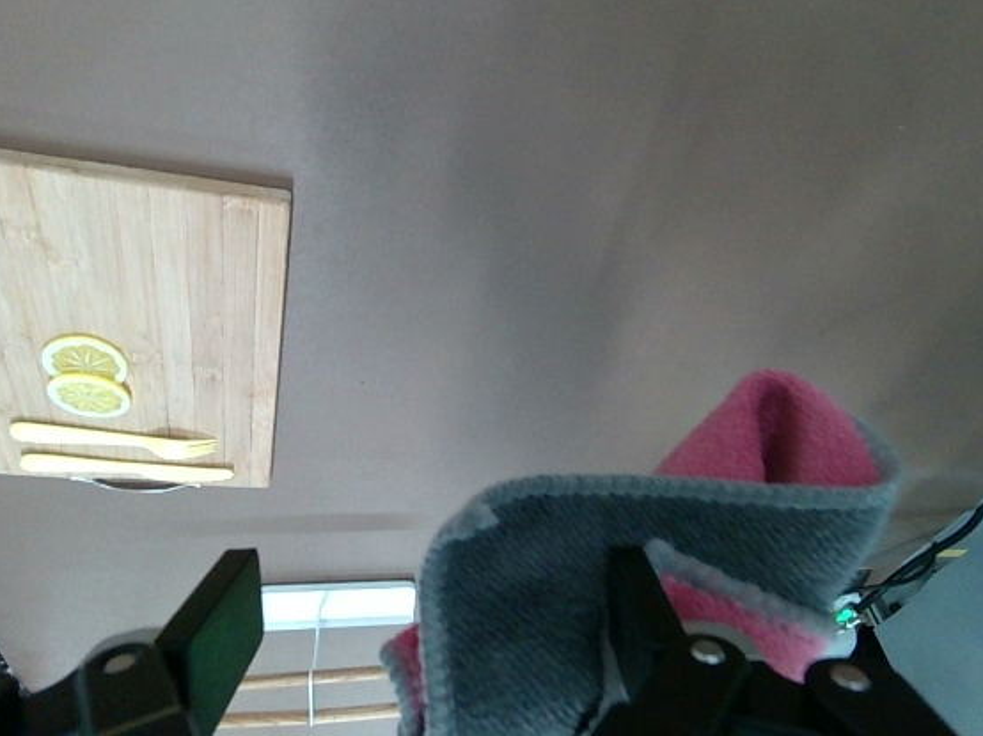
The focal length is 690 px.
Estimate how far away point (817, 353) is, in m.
0.622
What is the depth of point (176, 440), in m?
0.596
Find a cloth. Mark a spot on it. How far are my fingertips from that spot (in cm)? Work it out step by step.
Where the fingertips would meet: at (434, 563), depth: about 16.4 cm
Cloth: at (756, 522), depth: about 15.7 cm
Ahead = object depth - fingertip depth = 15.7 - 16.4 = -0.7 cm
Right of the fingertips: about 7.5 cm
Down from the fingertips: about -1.2 cm
Straight-line distance = sqrt(ahead^2 + right^2 + down^2) = sqrt((-0.7)^2 + 7.5^2 + (-1.2)^2) = 7.6 cm
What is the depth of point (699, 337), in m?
0.591
